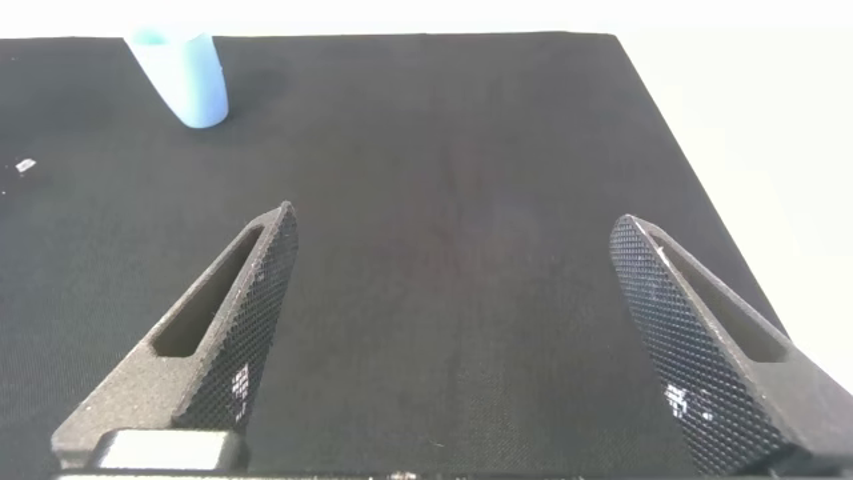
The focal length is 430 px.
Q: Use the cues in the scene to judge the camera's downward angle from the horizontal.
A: 49 deg
